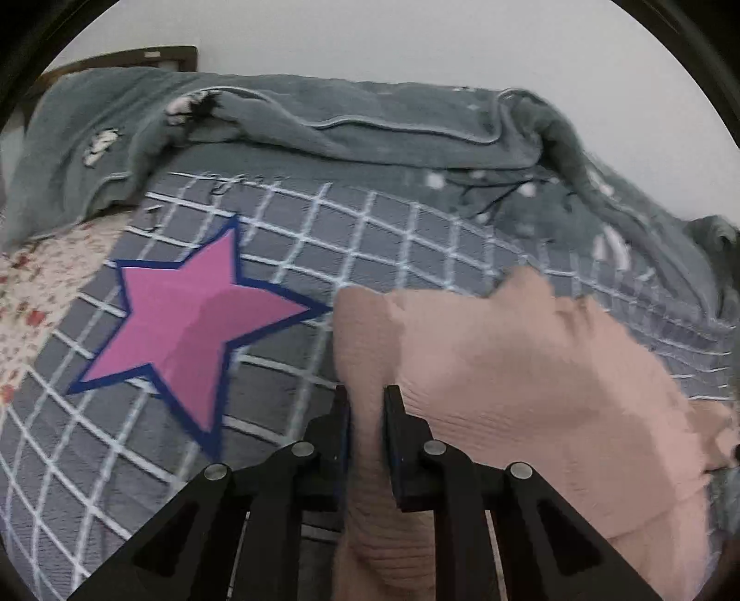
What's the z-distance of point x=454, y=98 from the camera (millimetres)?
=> Around 284 millimetres.
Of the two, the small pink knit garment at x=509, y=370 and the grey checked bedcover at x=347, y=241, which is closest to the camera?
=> The small pink knit garment is the nearer one.
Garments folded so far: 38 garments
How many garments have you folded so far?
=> I have folded 38 garments so far.
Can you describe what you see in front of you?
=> My two dark gripper fingers are at a pink piece of ribbed fabric lying on a grey cover with a white grid pattern. To the left of the fabric is a pink star with a blue border. Behind them is a rumpled grey-green blanket, with a pale wall at the back.
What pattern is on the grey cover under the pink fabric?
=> A grid of white lines
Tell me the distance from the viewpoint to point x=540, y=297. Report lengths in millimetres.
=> Its depth is about 213 millimetres.
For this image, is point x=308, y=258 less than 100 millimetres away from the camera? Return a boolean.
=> false
